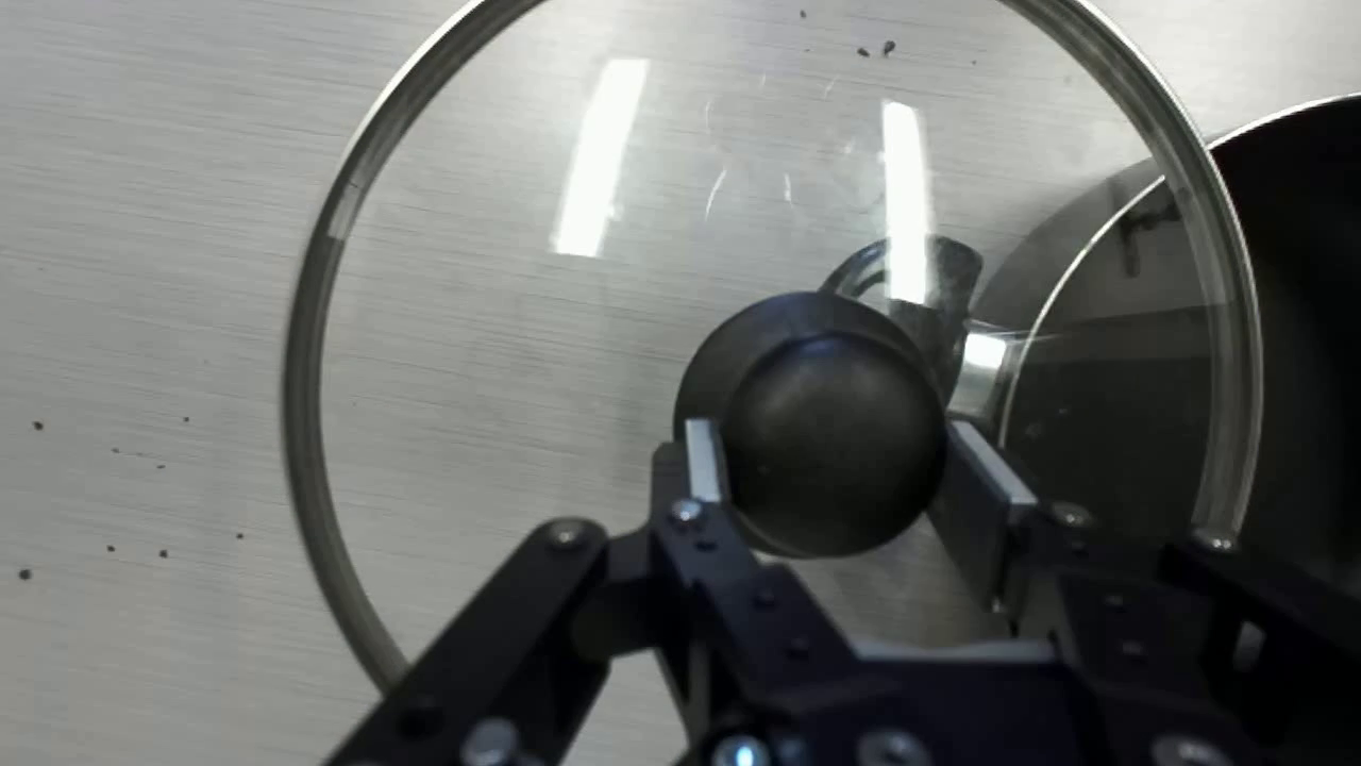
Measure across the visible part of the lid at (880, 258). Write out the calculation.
True size ≈ 25.0 cm
Edge pixels: (285, 372), (1224, 193)
Size in the image = sqrt((1224 - 285)^2 + (372 - 193)^2) = 956 px
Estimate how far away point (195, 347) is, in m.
0.390
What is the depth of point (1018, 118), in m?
0.358
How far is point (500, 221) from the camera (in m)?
0.375
